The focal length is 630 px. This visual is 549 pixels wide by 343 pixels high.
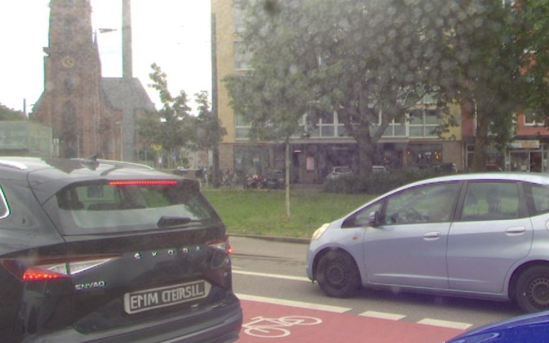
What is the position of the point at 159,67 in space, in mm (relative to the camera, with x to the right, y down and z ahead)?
(-5124, -4523, 29208)

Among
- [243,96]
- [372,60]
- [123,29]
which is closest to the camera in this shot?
[123,29]

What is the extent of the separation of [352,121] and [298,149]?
33.0 feet

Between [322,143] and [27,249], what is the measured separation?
47774 mm

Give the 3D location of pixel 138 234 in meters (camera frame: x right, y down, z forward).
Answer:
(-0.77, 0.35, 3.76)

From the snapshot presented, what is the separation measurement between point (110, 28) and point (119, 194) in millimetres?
20595

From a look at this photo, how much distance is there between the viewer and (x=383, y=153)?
1991 inches

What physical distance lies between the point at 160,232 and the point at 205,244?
18.3 inches

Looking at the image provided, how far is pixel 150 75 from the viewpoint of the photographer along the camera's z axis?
2884 cm

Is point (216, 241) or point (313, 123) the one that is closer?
point (216, 241)

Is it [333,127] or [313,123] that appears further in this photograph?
[333,127]

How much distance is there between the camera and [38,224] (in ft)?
11.9

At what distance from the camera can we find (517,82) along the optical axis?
30504mm

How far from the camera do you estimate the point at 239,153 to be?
51734mm

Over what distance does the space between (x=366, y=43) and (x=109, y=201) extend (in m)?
29.4

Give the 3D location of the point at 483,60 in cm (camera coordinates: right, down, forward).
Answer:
(868, -447, 2544)

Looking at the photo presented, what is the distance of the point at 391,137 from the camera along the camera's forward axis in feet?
161

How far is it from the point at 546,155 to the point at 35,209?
51994 mm

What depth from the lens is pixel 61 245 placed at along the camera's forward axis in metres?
3.45

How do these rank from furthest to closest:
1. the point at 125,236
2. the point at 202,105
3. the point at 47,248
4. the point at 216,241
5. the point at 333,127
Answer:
the point at 333,127, the point at 202,105, the point at 216,241, the point at 125,236, the point at 47,248

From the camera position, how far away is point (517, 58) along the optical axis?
3313cm

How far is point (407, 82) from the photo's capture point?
1041 inches
